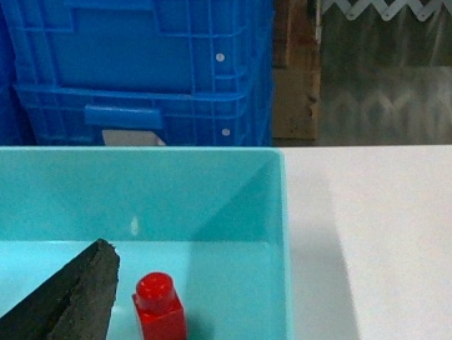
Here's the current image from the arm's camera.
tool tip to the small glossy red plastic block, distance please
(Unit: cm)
The gap is 28.4 cm.

